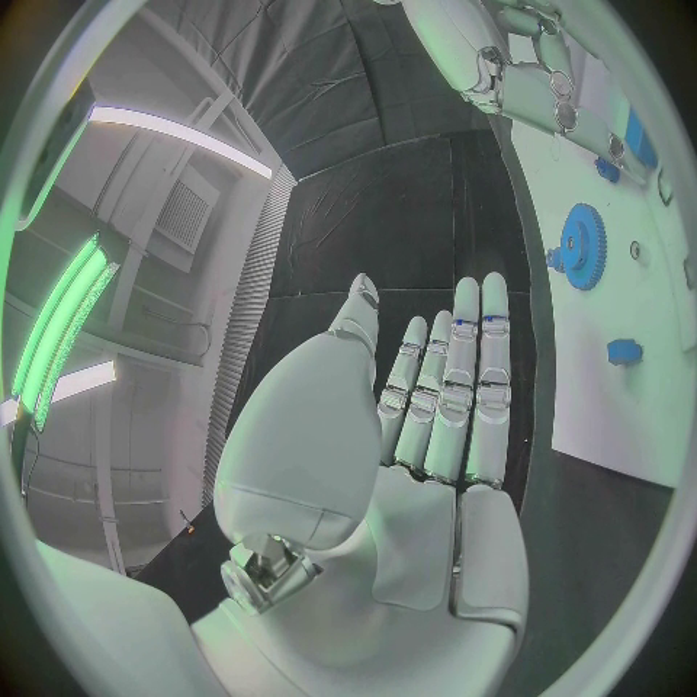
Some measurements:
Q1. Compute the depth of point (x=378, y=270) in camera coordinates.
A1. About 2.6ft.

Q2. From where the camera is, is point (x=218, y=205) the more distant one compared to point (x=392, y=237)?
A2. Yes.

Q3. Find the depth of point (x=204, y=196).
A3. About 4.7ft.

